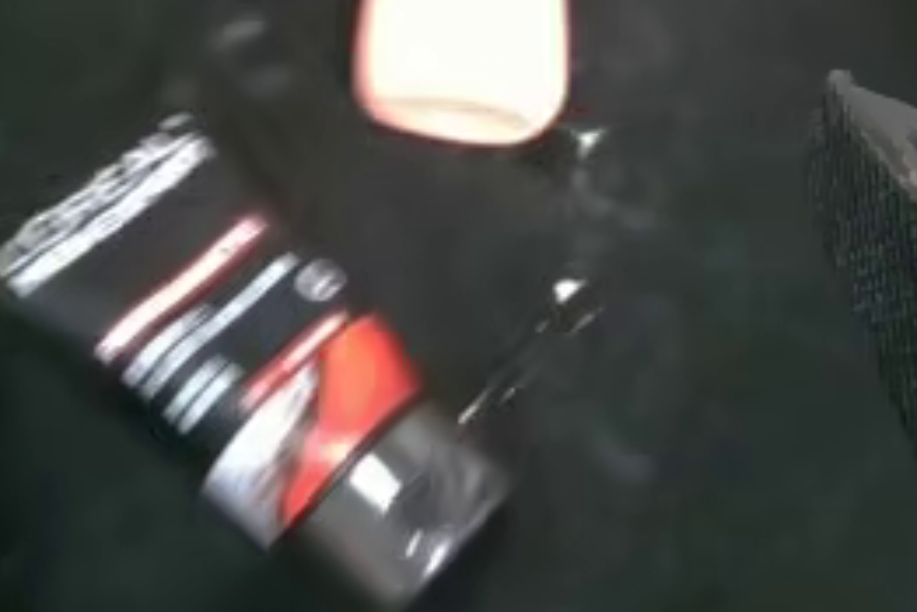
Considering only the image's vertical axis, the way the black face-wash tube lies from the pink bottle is down.
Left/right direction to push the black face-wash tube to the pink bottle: right.
